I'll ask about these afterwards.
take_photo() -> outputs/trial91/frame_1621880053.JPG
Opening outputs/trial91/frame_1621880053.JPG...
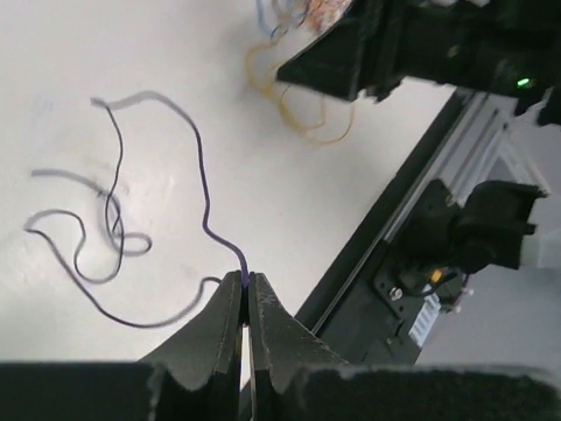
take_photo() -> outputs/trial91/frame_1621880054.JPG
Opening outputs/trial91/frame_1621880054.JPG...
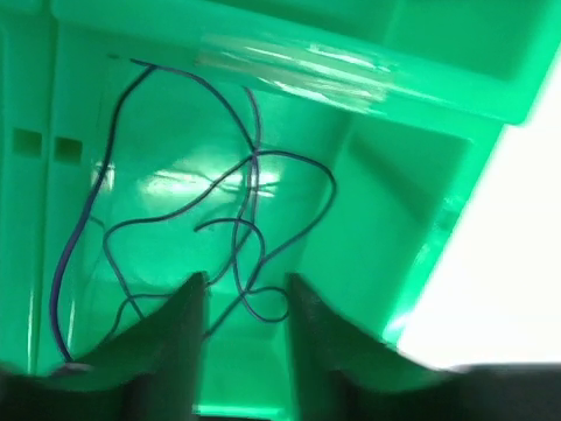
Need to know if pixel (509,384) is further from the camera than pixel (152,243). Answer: no
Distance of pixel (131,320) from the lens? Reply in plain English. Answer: Somewhere near 221 mm.
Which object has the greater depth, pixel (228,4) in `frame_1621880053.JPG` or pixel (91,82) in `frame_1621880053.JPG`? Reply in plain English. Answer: My answer is pixel (228,4) in `frame_1621880053.JPG`.
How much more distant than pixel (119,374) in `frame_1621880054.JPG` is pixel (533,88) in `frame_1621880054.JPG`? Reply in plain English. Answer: Roughly 55 mm.
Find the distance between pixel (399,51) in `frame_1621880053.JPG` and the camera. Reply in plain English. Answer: Around 371 mm.
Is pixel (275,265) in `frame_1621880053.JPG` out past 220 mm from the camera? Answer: yes
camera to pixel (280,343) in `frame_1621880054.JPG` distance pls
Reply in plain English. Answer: I'd say 242 mm.
